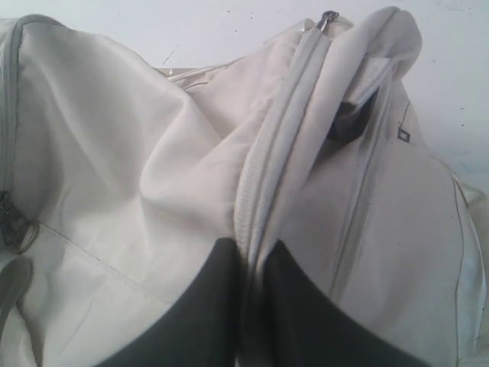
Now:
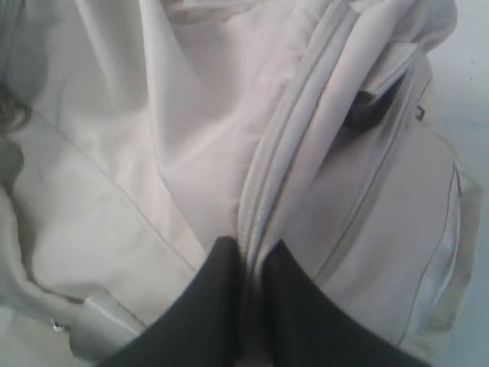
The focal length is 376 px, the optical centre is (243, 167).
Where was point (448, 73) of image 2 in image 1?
[441, 124]
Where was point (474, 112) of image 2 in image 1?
[469, 160]
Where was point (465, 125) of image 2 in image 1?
[462, 172]
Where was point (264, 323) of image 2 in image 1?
on the gripper
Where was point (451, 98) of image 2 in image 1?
[446, 147]
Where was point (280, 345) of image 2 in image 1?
on the gripper
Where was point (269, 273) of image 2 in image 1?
on the gripper
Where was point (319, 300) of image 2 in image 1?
on the gripper
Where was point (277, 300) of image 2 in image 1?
on the gripper
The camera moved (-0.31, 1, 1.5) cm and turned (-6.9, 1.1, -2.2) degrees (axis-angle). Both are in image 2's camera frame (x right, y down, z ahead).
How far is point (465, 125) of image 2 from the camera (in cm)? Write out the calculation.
Same point in image 1: (462, 172)
Lens distortion: small
Corrected for the turn = (462, 172) rotated by (6.9, -1.1, 2.2) degrees = (454, 135)
Disparity in x = 454 - 465 = -11 px
Pixels from centre = 454 - 243 = 211 px
Depth = (focal length * move right - pixels from centre * move ahead) / disparity = (376 * (-0.31) - 211 * 1.5) / (-11) = (-116.56 - 316.5) / (-11) = -433.06 / (-11) = 39.4 cm
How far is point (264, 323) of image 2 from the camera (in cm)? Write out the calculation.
Same point in image 1: it moves with the camera, so can't triangulate
Depth: about 10.4 cm
